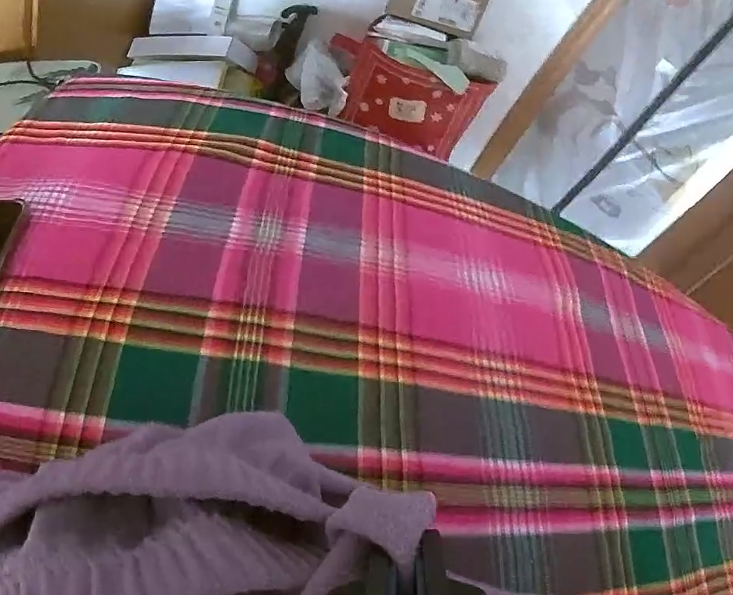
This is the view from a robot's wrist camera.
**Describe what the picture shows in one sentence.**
A soft purple garment lies on a bright pink, green and orange plaid cloth, with a red patterned container, boxes and other clutter behind it.

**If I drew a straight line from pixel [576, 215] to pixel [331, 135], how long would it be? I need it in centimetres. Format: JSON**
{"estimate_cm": 167.7}

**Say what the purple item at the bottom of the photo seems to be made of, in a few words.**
Soft, fuzzy fabric

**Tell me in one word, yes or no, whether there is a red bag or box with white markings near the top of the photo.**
Yes

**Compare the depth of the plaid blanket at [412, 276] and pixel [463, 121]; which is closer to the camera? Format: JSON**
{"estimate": "plaid blanket at [412, 276]"}

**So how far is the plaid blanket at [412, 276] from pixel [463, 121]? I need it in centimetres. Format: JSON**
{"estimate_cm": 88.5}

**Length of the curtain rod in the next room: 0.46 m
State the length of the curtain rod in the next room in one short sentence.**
The curtain rod is 0.46 m long.

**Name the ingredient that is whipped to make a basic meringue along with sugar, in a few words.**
Egg whites

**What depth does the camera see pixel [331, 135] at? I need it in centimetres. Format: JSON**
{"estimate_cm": 36.6}

